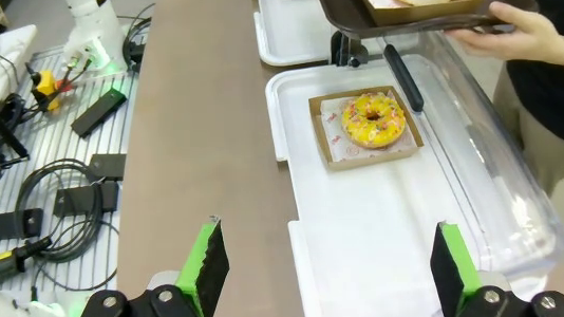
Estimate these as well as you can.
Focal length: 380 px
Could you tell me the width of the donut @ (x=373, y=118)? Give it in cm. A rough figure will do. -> about 9 cm
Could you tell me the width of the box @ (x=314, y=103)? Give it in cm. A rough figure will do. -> about 15 cm
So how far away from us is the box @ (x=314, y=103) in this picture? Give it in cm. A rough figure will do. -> about 60 cm
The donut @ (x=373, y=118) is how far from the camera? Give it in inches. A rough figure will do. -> about 22 in
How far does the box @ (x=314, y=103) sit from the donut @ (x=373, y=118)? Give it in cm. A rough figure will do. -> about 10 cm
